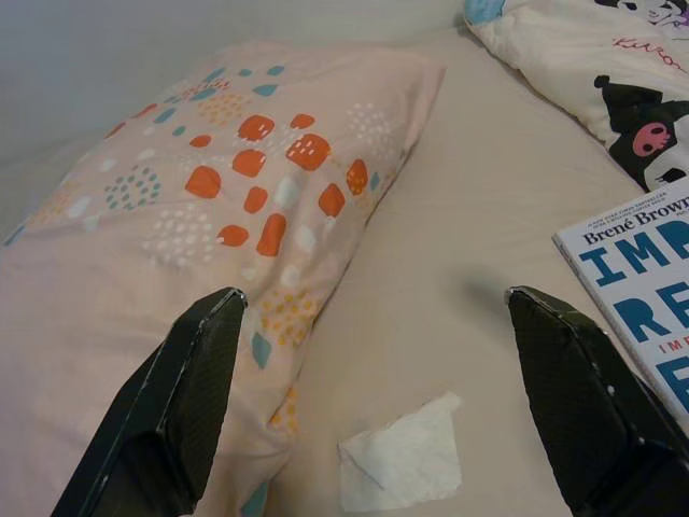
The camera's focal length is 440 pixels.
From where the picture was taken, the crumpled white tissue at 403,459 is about 35 centimeters away.
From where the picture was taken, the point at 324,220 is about 38 centimeters away.
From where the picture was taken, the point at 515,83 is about 67 centimeters away.
